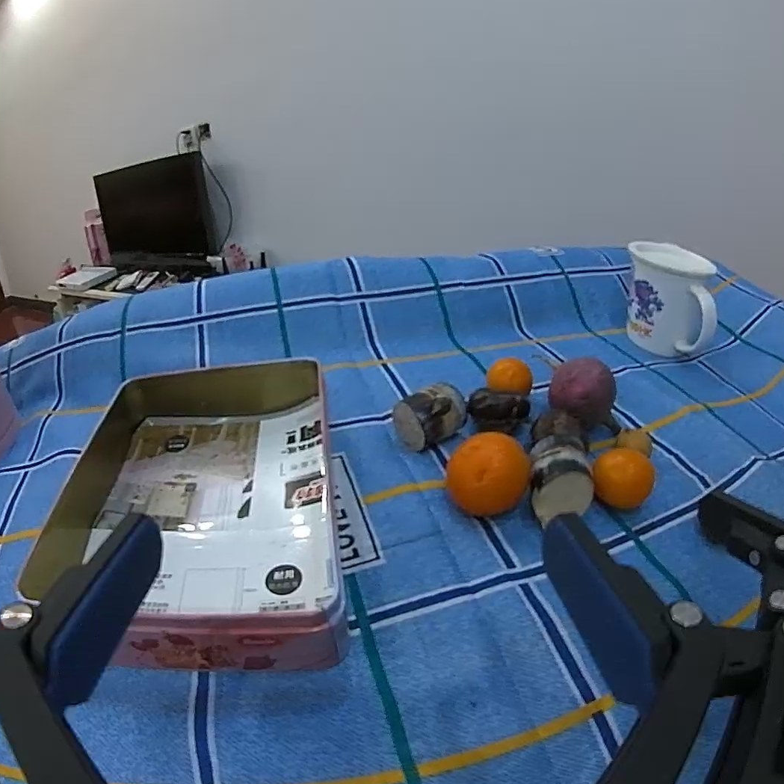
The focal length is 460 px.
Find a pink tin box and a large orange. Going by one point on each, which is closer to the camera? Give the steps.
Pink tin box: at (220, 455), depth ≈ 30.5 cm
Large orange: at (489, 465), depth ≈ 22.9 cm
Depths: 22.9 < 30.5
Closer: large orange
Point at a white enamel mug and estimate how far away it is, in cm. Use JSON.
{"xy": [672, 310], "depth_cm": 35.2}
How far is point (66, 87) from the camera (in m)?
1.820
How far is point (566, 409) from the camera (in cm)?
28.2
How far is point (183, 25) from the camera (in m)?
1.369
